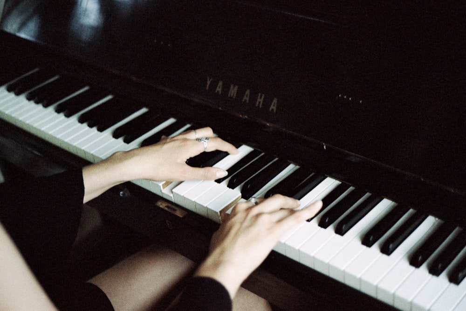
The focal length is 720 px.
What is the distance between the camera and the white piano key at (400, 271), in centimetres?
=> It's about 96.1 cm away.
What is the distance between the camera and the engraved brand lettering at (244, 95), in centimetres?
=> It's about 118.2 cm away.
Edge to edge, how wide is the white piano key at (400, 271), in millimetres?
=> Somewhere near 23 mm.
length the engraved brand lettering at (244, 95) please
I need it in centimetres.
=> I'd say 12.2 cm.
